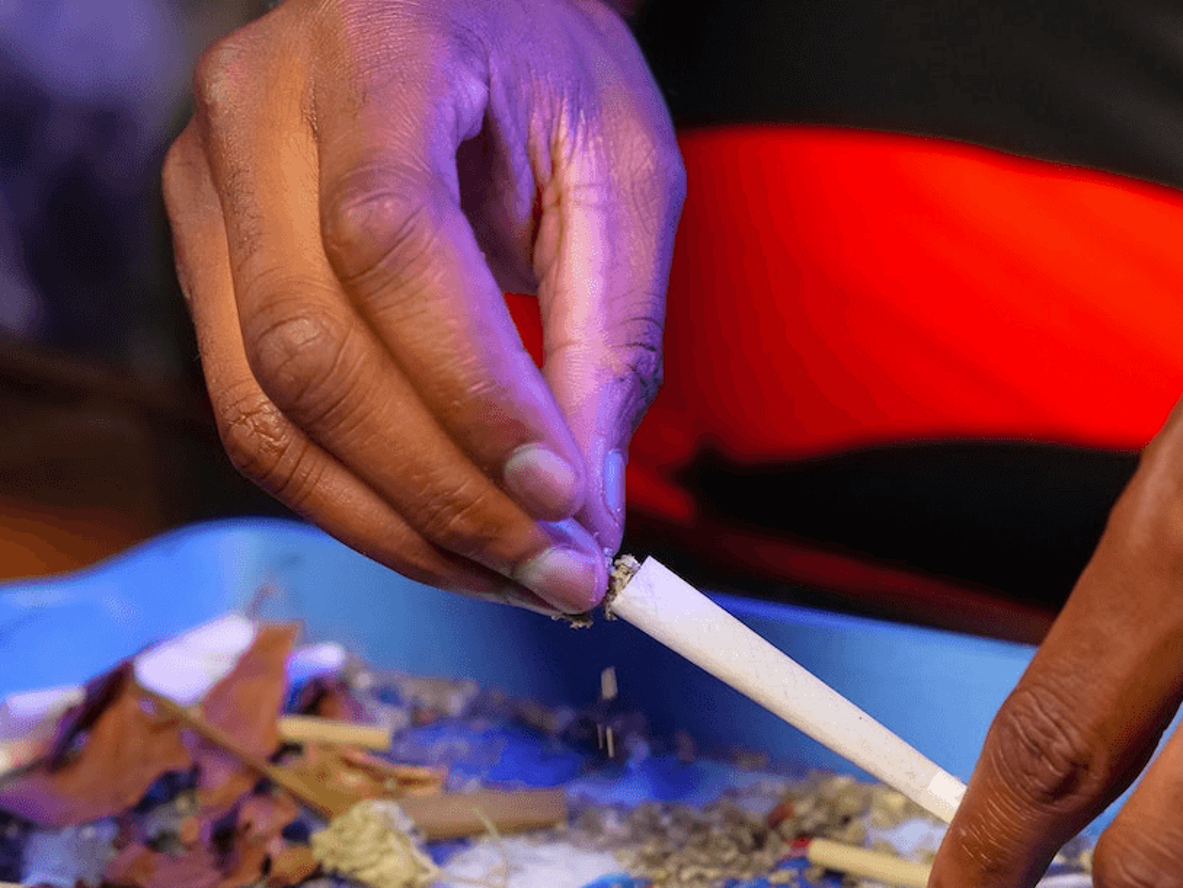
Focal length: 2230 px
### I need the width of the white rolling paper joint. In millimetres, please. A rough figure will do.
Approximately 9 millimeters

